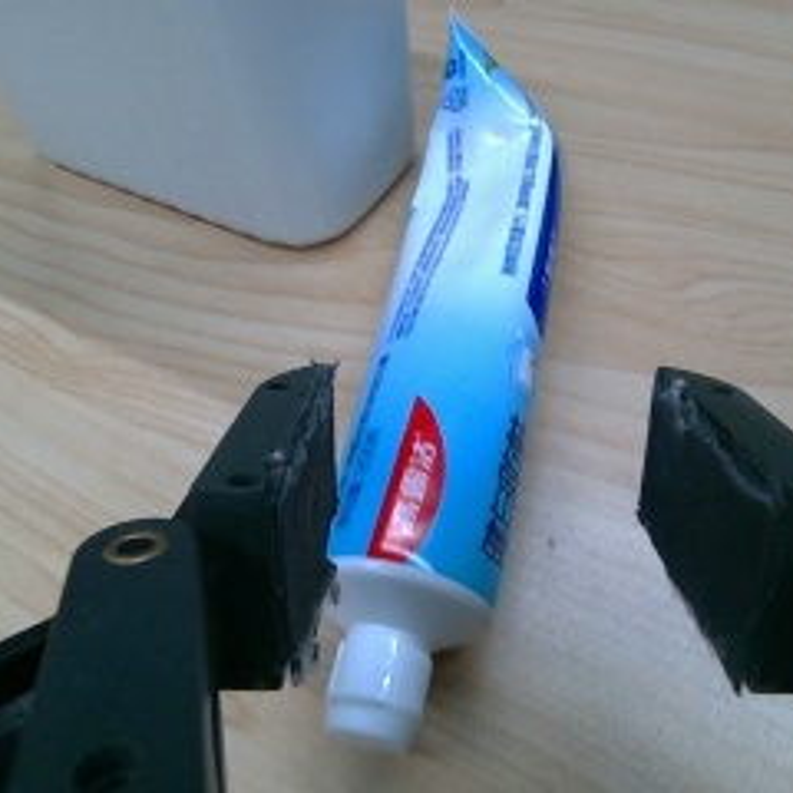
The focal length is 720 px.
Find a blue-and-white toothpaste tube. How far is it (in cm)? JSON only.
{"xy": [421, 533], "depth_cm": 12.9}
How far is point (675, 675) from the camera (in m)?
0.146
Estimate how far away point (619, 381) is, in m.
0.190
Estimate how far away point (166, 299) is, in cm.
22.0
